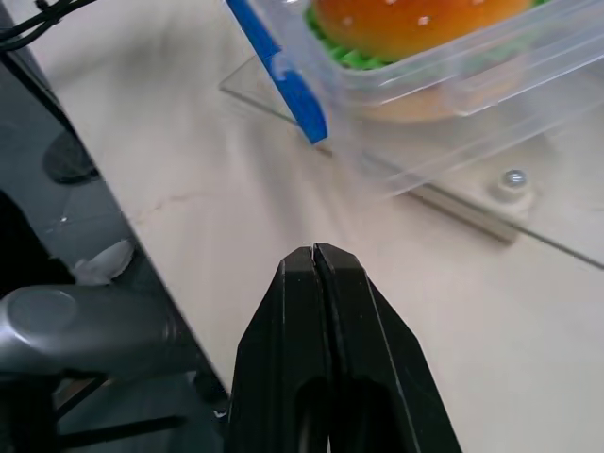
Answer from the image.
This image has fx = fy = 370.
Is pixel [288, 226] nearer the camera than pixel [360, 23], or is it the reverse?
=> Pretty sure it's pixel [360, 23].
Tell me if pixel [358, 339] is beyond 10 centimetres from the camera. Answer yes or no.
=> no
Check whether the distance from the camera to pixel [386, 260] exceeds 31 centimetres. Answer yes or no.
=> no
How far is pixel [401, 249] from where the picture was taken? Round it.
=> I'd say 17 centimetres.
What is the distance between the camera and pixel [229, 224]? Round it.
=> Roughly 21 centimetres from the viewpoint.
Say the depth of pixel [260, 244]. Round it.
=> Somewhere near 20 centimetres.
